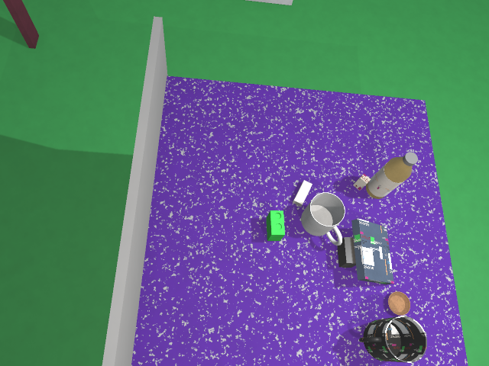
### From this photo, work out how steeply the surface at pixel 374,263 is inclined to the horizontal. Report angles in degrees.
33

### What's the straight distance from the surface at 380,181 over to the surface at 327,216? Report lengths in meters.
0.16

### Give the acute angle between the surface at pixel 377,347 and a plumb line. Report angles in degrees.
0

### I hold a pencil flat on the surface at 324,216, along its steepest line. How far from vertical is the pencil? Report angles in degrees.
90

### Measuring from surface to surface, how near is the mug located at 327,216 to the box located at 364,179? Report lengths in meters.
0.11

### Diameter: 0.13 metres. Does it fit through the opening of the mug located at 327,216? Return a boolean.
false

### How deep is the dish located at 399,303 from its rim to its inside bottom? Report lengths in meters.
0.01

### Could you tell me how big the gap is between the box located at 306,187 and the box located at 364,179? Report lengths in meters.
0.12

